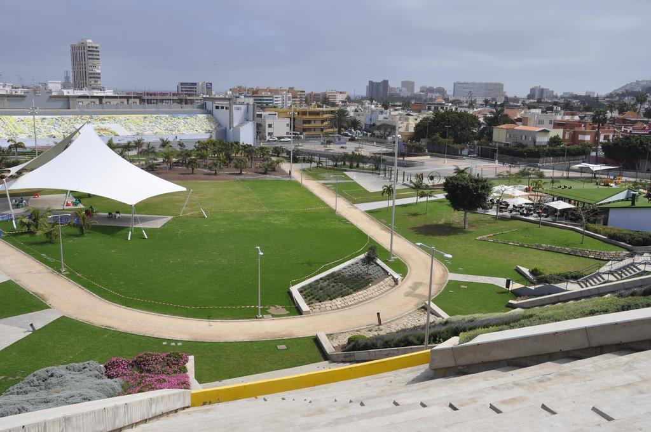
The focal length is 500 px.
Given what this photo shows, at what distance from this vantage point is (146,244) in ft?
107

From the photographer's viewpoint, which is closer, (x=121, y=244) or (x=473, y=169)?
(x=121, y=244)

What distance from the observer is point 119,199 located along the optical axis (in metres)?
35.7

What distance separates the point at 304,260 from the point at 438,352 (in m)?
17.9

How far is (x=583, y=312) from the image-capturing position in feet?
52.0

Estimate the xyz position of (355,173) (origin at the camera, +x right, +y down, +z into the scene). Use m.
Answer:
(3.92, -5.61, 66.25)

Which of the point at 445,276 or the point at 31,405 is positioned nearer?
the point at 31,405

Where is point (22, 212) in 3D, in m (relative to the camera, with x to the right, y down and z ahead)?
(-23.77, -0.27, 39.19)

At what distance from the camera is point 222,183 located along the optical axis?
56.6 metres

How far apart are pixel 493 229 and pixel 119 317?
2839 cm

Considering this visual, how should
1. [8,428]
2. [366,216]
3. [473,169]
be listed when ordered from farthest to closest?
1. [473,169]
2. [366,216]
3. [8,428]

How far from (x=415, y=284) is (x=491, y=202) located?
18.7 meters

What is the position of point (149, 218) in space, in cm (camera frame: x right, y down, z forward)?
(-1382, 17, 3925)

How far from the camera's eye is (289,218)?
41469 millimetres

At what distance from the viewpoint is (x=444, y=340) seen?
19.2m

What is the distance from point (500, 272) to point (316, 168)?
139ft

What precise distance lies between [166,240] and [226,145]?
39.0 metres

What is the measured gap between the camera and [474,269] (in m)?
30.2

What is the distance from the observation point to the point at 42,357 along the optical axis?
18203 millimetres

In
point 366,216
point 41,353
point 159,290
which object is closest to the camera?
point 41,353

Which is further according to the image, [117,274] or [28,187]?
[28,187]

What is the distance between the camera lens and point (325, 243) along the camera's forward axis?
113 feet

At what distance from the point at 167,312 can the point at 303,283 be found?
707cm
